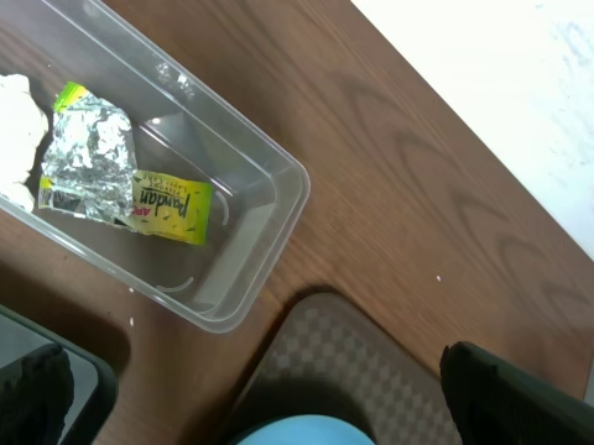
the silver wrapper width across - 6 centimetres
